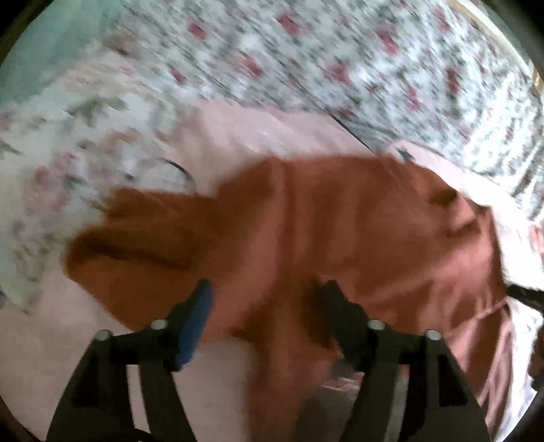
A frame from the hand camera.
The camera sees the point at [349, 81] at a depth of 25.9 cm.
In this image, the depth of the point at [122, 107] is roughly 21.1 cm.
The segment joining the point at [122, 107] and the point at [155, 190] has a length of 14.8 cm.
